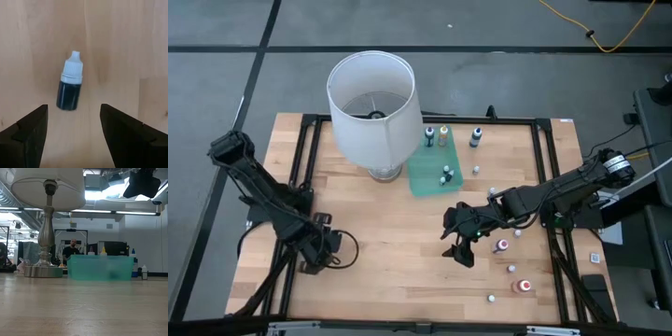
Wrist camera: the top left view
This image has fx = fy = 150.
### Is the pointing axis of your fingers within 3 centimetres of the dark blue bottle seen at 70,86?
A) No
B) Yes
B

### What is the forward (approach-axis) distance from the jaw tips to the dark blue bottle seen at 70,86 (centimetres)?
1.5 centimetres

